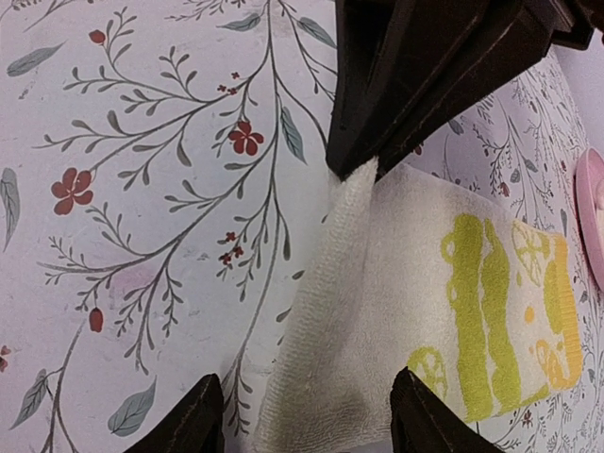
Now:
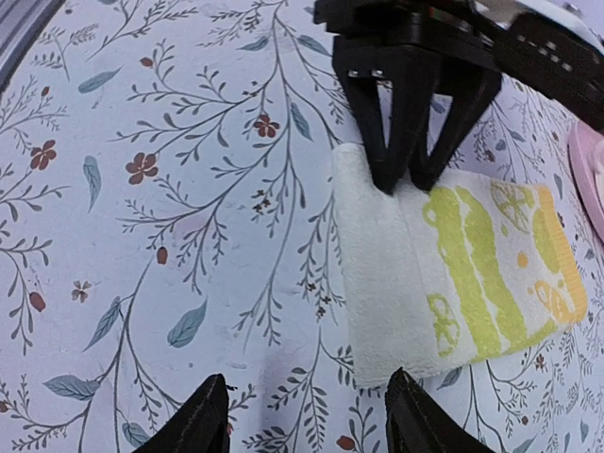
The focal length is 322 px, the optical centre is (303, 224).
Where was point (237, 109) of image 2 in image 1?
[208, 110]
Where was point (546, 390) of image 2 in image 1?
[529, 444]
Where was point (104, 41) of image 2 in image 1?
[50, 7]
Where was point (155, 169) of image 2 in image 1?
[89, 194]
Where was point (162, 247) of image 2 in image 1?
[96, 309]
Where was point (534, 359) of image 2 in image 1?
[522, 416]
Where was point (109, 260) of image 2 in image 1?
[31, 320]
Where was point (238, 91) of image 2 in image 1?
[212, 84]
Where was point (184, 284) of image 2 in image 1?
[126, 360]
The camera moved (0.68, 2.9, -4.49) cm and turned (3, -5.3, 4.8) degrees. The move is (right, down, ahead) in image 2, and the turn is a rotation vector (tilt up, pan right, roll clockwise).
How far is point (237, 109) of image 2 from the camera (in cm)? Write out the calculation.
Same point in image 1: (208, 110)
Lens distortion: too large to triangulate
Depth by eye ≈ 17.8 cm
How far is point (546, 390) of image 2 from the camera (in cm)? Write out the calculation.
Same point in image 1: (529, 444)
Lens distortion: too large to triangulate
Depth by eye ≈ 18.3 cm
